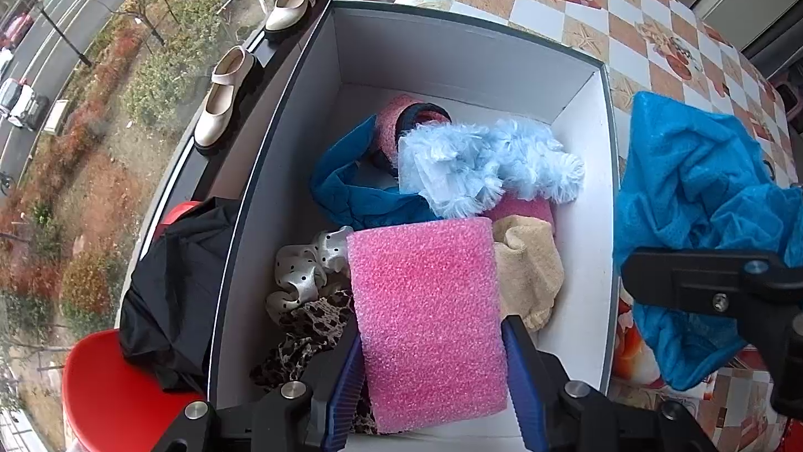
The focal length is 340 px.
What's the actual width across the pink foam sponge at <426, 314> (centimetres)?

About 4.6 centimetres.

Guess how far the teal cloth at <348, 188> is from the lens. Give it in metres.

About 0.212 metres.

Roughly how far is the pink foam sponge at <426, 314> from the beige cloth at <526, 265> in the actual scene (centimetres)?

About 11.2 centimetres.

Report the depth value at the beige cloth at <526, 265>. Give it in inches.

About 7.8 inches.

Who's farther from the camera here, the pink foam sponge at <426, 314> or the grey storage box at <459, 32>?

The grey storage box.

